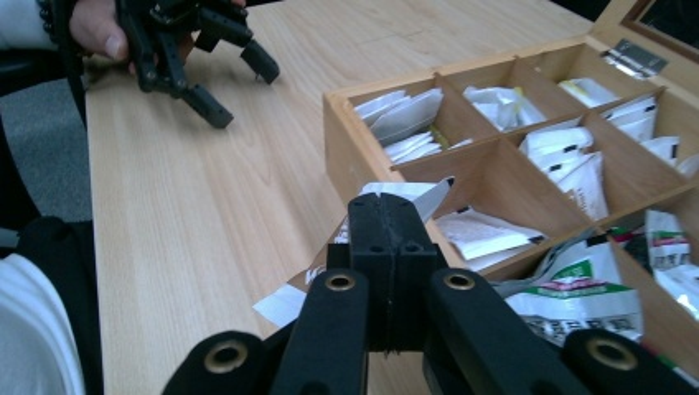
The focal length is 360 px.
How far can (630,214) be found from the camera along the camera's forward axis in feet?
0.563

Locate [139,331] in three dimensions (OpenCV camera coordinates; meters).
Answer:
(-0.122, 0.078, 0.208)

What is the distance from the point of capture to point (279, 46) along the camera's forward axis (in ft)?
1.368

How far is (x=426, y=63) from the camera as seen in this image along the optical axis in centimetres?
39.8

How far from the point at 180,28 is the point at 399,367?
31.5 centimetres

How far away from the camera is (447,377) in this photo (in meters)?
0.070

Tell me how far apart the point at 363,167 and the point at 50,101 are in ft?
5.673

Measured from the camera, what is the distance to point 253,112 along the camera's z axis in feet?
1.110

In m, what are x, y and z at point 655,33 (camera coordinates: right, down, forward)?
(0.223, -0.120, 0.258)

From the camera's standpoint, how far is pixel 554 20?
1.547 feet

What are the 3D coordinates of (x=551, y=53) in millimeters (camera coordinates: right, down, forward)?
(158, -113, 275)

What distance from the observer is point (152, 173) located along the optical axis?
0.288m

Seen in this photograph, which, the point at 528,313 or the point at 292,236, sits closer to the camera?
the point at 528,313

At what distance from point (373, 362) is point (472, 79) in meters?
0.204

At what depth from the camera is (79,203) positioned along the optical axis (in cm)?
108.8

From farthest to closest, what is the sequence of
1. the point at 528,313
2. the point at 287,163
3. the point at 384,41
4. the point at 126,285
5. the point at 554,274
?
the point at 384,41, the point at 287,163, the point at 126,285, the point at 554,274, the point at 528,313

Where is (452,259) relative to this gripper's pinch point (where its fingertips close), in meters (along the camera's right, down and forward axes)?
(0.036, 0.018, 0.041)

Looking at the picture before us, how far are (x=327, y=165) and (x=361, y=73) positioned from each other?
15.3 centimetres

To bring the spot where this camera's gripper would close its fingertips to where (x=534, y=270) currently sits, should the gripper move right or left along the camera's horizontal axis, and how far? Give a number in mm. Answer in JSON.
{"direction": "right", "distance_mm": 77}

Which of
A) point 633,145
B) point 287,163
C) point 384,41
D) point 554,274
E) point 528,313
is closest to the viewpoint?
point 528,313

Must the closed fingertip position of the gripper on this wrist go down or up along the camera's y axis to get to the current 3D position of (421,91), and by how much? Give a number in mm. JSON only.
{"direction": "up", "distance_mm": 83}

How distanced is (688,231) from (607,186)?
0.151ft

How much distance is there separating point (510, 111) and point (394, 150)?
0.091 metres

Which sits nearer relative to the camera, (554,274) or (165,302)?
(554,274)

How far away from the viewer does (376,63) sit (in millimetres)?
395

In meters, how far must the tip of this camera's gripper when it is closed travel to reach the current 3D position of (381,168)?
0.082
